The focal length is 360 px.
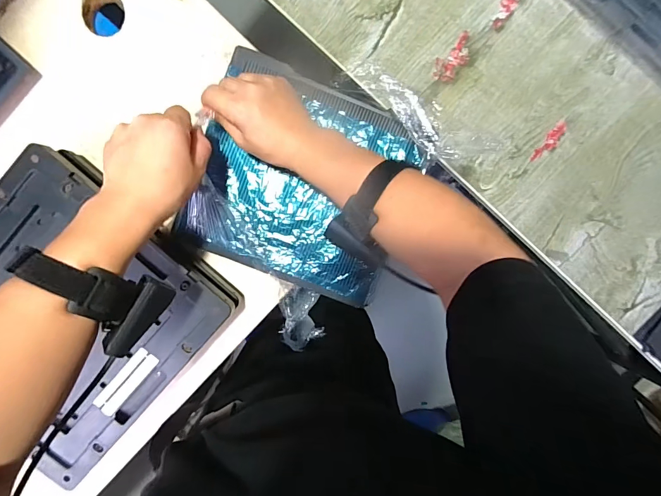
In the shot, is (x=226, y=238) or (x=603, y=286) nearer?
(x=226, y=238)

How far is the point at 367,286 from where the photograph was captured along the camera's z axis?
435 mm

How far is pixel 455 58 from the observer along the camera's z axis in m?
0.503

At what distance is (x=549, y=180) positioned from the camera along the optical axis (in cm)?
51.3

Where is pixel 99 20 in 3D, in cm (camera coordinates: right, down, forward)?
(-28.9, -28.5, 45.6)

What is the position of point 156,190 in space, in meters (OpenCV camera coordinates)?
(-0.139, -0.046, 0.291)

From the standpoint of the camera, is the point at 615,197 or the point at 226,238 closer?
the point at 226,238

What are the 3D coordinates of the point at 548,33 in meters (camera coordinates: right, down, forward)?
(0.298, -0.294, 0.500)

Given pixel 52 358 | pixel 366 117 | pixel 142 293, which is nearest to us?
pixel 52 358

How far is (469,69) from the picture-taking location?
505 millimetres

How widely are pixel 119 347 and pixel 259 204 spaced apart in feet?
0.667

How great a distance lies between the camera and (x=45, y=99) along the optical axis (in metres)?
0.480

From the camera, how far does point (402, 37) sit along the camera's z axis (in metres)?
0.502

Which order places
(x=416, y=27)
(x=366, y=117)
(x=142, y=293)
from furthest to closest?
(x=416, y=27), (x=366, y=117), (x=142, y=293)

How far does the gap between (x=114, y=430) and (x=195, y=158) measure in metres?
0.327

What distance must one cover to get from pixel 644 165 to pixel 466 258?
16.54 inches

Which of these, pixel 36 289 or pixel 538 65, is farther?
pixel 538 65

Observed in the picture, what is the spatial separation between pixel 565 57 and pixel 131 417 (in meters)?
0.720

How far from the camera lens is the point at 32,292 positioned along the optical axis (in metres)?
0.244

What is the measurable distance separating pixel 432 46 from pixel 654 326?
516mm

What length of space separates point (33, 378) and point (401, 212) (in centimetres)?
29.0

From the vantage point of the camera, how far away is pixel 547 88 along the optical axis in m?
0.507

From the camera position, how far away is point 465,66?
50.5cm
